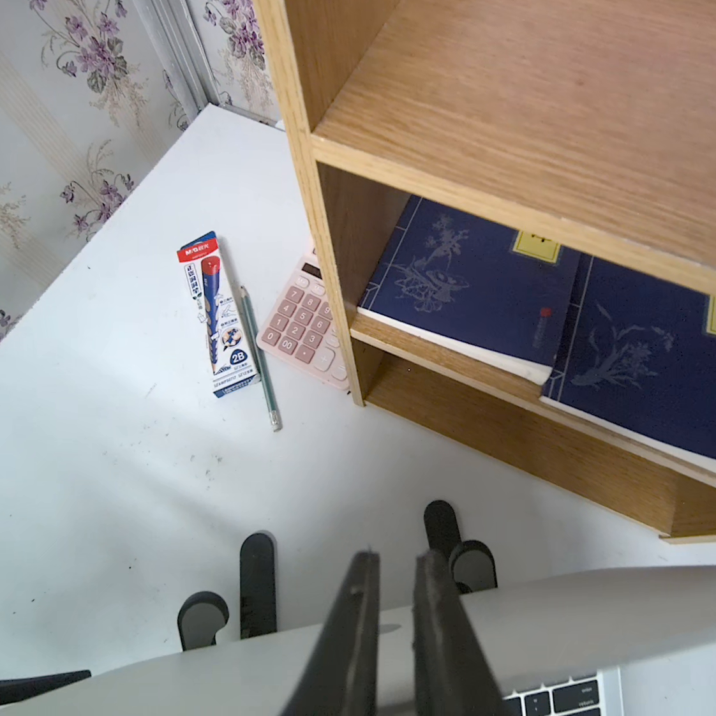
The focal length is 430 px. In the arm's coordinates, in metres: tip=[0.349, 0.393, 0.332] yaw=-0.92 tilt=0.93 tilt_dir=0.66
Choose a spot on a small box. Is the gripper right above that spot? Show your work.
Small box: pixel (233, 369)
Where the gripper would land: (391, 565)
Error right in the image ≈ -0.169 m
Error up in the image ≈ 0.170 m
Image right, in the arm's axes = (cos(yaw), sin(yaw)) = (cos(-0.92), sin(-0.92)) = (0.606, -0.796)
Image up, in the arm's axes = (-sin(yaw), cos(yaw)) = (0.796, 0.606)
Move = error right · image right + error up · image up = -0.169 · (0.606, -0.796) + 0.170 · (0.796, 0.606) = (0.033, 0.238) m
Goal = tip + move = (0.349, 0.393) + (0.033, 0.238) = (0.382, 0.631) m
Length of the move = √(0.033² + 0.238²) = 0.240 m
Lined up (within 0.02 m)? 0.240 ≥ 0.02, so no
